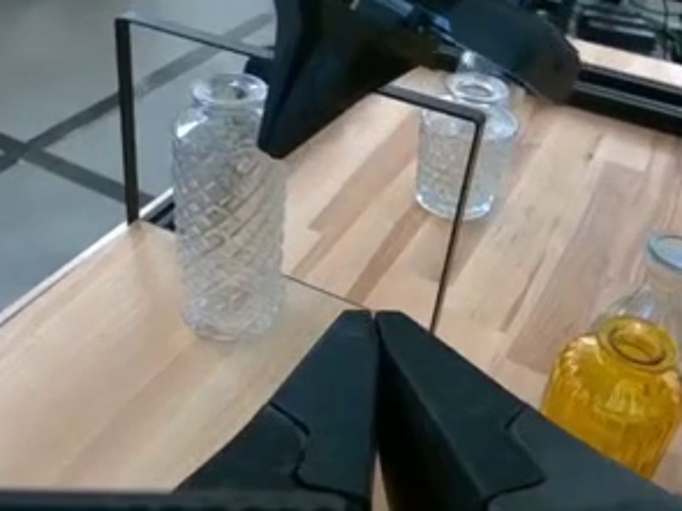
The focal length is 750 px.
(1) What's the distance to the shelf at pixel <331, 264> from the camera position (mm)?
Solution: approx. 523 mm
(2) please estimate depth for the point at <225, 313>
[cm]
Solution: approx. 39.4 cm
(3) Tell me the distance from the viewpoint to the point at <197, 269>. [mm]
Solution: approx. 383 mm
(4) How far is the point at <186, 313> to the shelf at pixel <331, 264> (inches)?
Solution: approx. 5.8 in
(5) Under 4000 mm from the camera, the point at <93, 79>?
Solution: yes
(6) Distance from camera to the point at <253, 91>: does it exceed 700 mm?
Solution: no
